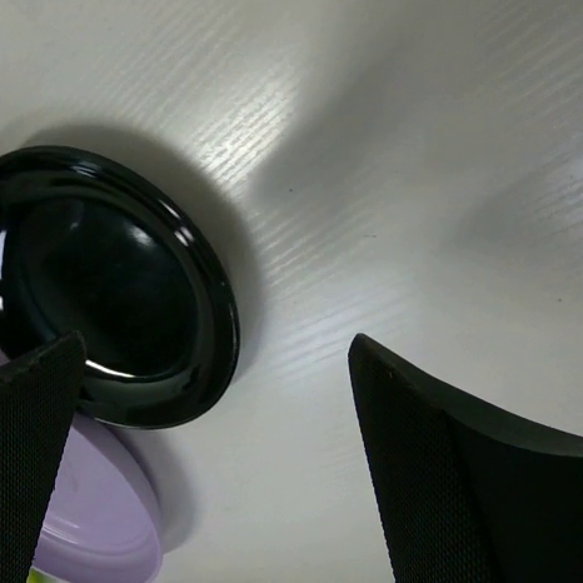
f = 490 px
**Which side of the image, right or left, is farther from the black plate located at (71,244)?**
Right.

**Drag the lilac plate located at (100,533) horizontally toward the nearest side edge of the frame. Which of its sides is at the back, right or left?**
Right.

